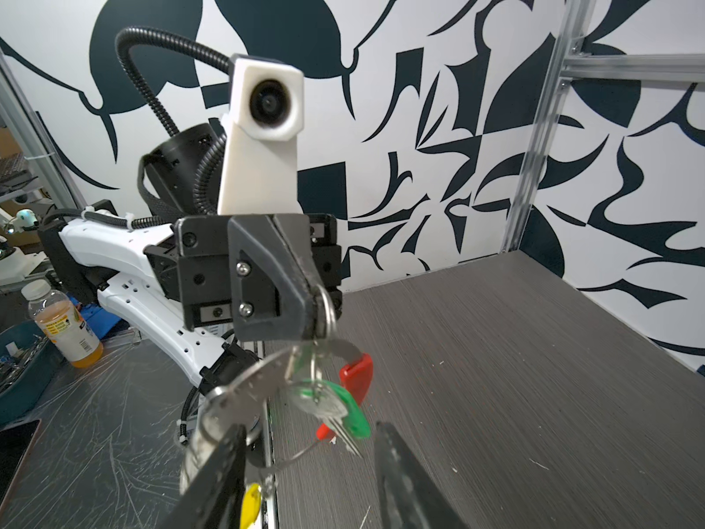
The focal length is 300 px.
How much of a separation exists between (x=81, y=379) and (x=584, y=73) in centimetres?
118.4

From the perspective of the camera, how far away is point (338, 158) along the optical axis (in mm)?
649

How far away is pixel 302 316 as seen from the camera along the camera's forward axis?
109mm

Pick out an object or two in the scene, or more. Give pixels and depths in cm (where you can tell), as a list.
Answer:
- red strip [359,371]
- green tag [350,415]
- juice bottle [64,329]: 52.0 cm
- keyring [246,385]

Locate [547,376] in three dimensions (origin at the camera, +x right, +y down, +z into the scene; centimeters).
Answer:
(33.6, 18.4, 57.2)

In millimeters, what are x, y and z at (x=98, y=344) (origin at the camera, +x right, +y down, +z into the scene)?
(-574, 170, 595)

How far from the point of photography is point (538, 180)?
0.820 meters

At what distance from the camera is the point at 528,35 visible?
0.659 meters

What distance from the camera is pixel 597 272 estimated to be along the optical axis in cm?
72.8

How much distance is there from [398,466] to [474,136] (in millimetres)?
780

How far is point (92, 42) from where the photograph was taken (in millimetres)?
420

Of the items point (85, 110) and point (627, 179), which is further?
point (627, 179)

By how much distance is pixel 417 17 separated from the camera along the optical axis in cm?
56.9

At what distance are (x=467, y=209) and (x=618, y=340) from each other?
0.391m

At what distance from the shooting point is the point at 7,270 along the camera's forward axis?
0.787 m

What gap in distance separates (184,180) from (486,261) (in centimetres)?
79.3

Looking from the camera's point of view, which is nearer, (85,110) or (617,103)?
(85,110)
